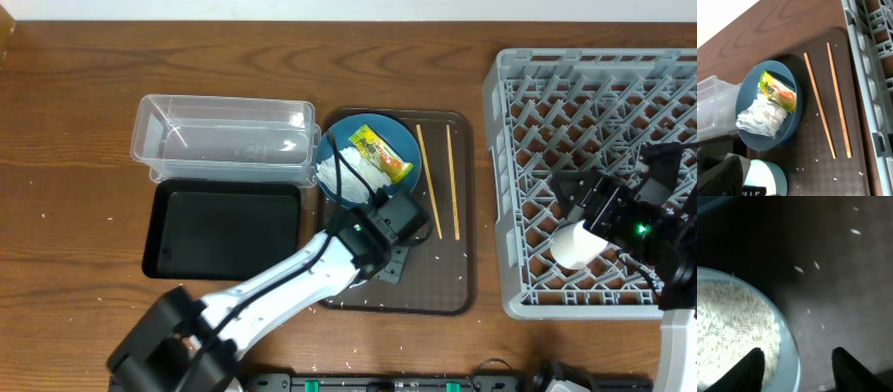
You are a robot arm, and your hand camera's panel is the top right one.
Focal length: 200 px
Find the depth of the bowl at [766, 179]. From where the picture was taken, the bowl at [766, 179] is about 430 mm away.
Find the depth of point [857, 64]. From where the picture was taken, point [857, 64] is about 265 mm away.
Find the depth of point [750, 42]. From where the picture was taken, point [750, 42] is about 618 mm away.
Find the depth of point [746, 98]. From where the picture was taken, point [746, 98] is about 523 mm away.
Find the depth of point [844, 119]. From where the picture was taken, point [844, 119] is about 365 mm away.
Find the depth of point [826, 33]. From where the picture was taken, point [826, 33] is about 427 mm away.
